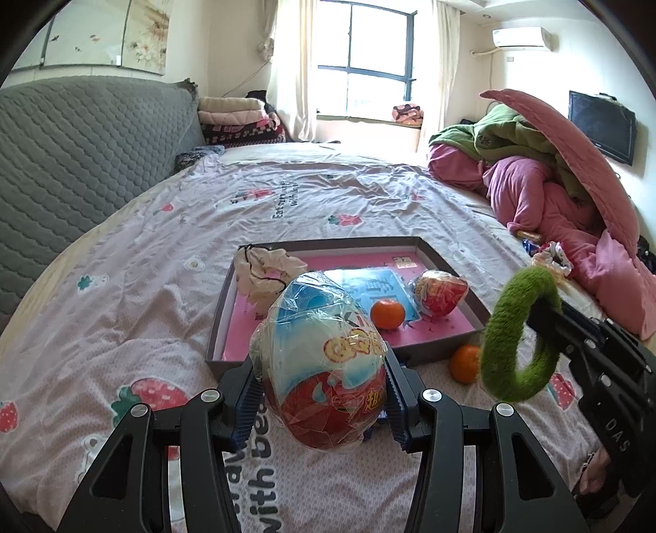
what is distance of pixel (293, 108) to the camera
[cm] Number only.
212.9
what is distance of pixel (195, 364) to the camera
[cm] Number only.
22.8
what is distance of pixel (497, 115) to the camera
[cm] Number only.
66.4
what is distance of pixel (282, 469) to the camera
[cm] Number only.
15.6
